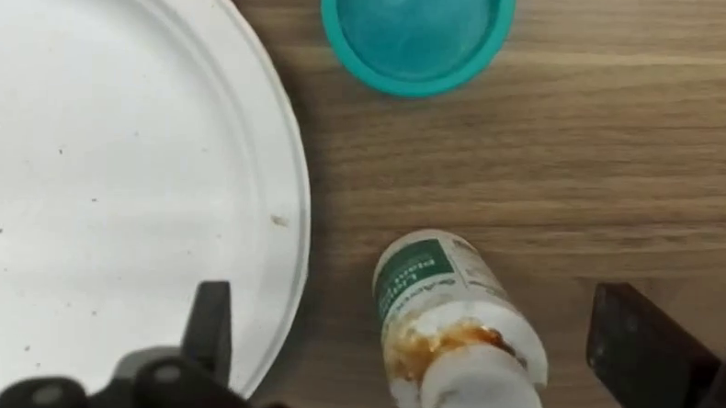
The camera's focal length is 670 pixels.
**Question:** From the camera, how far is pixel (638, 319)? Use centimeters.
**Answer:** It's 14.6cm away.

**Question:** Need depth of pixel (381, 160) from the camera. Use centimeters.
**Answer:** Somewhere near 24.5cm.

**Question:** For pixel (140, 239) and pixel (648, 338), which is farther from the camera?
**Answer:** Pixel (140, 239), I'd say.

**Question:** Looking at this photo, what's the depth of pixel (375, 281)? Use centimeters.
**Answer:** 24.4cm.

**Question:** From this vantage point, how far off is pixel (618, 179)? Use centimeters.
**Answer:** 25.0cm.

**Question:** Determine whether pixel (52, 345) is located at a distance greater than 60cm from the camera.
**Answer:** No

**Question:** Distance from pixel (638, 319) to pixel (381, 160)? Use centimeters.
**Answer:** Close to 11.8cm.

